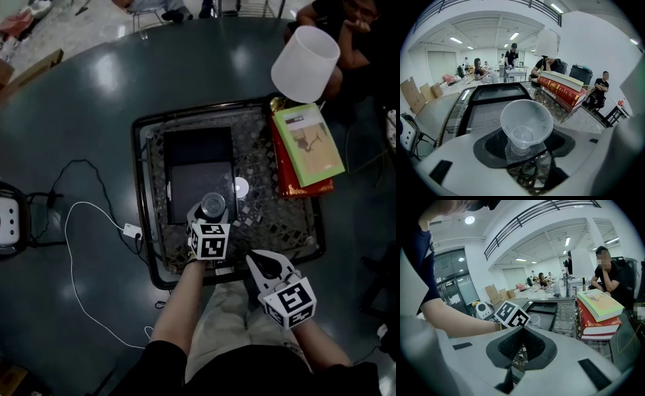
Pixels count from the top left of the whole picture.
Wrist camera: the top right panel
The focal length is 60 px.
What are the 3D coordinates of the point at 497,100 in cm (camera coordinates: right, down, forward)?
(-9.5, 1.1, 20.6)

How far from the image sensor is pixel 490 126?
0.131m

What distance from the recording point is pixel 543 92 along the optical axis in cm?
35.2

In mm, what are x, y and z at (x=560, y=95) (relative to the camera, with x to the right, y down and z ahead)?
(172, -14, 246)

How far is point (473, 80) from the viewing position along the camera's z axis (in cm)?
308.3

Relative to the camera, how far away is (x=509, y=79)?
2010 millimetres

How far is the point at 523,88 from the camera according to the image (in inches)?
10.30

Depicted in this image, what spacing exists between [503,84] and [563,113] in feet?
1.018

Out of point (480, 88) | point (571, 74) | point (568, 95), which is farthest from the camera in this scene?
point (571, 74)

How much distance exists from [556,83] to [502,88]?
265 millimetres

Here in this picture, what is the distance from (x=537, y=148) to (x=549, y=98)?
256mm

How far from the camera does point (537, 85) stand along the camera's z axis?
1.369 ft

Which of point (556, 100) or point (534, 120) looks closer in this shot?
point (534, 120)

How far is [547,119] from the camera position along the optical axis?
7.5 centimetres

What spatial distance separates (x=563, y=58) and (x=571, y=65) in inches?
19.25

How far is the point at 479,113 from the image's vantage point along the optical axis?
0.156m

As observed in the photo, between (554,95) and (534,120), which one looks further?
(554,95)
